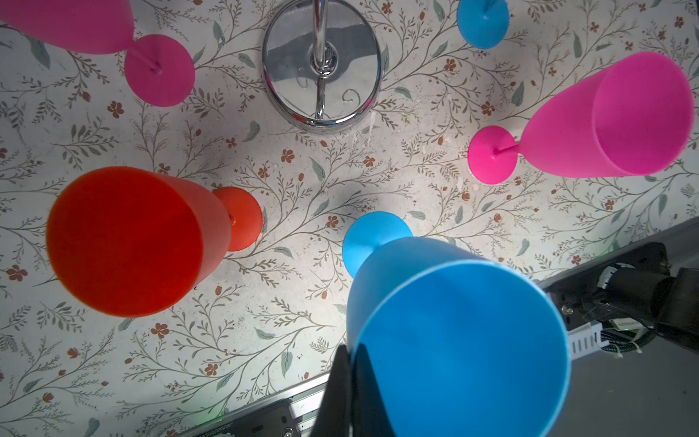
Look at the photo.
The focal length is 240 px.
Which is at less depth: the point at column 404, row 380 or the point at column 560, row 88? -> the point at column 404, row 380
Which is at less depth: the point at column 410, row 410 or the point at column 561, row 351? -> the point at column 561, row 351
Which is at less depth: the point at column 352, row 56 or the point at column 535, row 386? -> the point at column 535, row 386
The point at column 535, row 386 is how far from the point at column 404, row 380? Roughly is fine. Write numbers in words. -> six centimetres
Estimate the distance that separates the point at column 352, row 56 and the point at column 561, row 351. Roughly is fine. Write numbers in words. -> thirty-one centimetres
